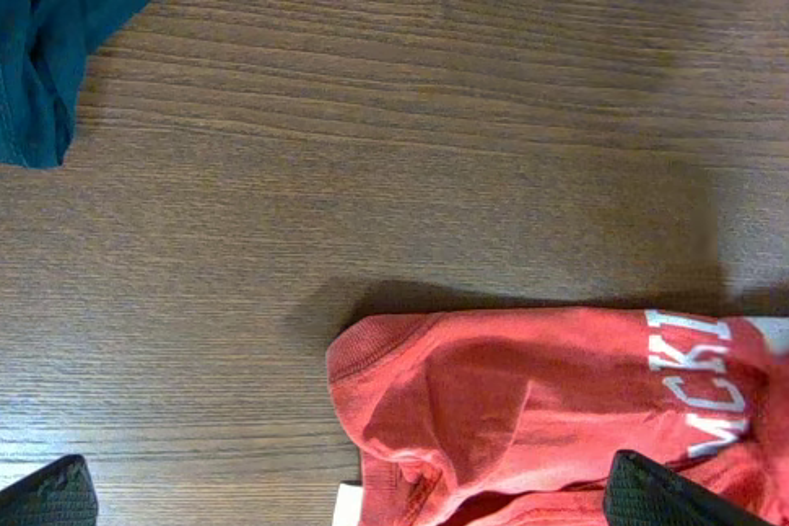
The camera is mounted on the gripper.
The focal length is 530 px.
How far across, left or right, is the fabric at (492, 399) from the jaws in centimetres? right by 6cm
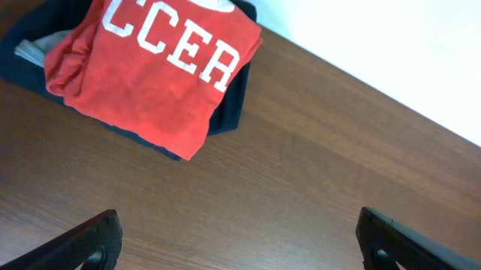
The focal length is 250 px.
How far across, left or right, is the red cloth at (116, 79) from the jaws in centimetres? left by 13cm
